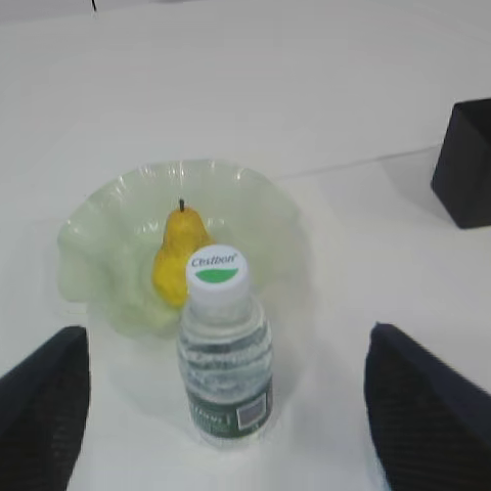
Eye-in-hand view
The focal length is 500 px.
The estimated depth of the bottle from the camera is 279 mm.
